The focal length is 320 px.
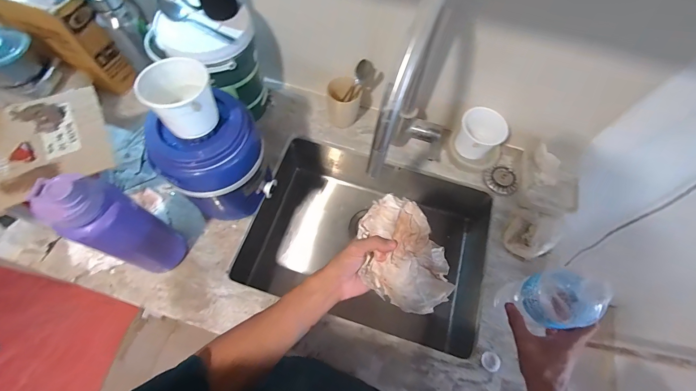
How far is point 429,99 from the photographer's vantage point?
2.435ft

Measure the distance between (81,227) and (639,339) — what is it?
184.8 centimetres

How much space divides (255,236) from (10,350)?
1183 millimetres

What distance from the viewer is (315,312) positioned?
467 mm

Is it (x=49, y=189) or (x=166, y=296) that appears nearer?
(x=49, y=189)

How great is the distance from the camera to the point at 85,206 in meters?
0.400

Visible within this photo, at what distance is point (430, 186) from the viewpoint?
3.278ft

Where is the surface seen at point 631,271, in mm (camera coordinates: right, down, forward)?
(1192, 319, 1362)

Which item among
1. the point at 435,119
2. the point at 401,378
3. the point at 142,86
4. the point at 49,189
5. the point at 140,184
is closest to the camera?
the point at 49,189

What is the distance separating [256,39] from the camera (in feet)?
2.149

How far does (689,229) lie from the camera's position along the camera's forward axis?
116.8cm

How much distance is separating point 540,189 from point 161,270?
0.771 metres

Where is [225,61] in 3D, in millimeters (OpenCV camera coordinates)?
(-223, -245, 592)

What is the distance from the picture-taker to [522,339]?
0.484m

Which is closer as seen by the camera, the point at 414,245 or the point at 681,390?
the point at 414,245

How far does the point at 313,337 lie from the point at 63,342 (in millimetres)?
1314

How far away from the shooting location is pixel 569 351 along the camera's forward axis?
45.3 centimetres

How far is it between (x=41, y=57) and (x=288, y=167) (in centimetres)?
55.5

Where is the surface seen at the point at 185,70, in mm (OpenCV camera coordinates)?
(-233, -179, 463)

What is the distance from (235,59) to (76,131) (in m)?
0.285

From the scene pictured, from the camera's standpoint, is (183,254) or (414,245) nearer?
(414,245)

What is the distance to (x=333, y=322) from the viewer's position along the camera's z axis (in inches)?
23.87

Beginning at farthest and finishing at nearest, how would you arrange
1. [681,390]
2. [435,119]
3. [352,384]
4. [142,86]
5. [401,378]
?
1. [681,390]
2. [435,119]
3. [401,378]
4. [352,384]
5. [142,86]
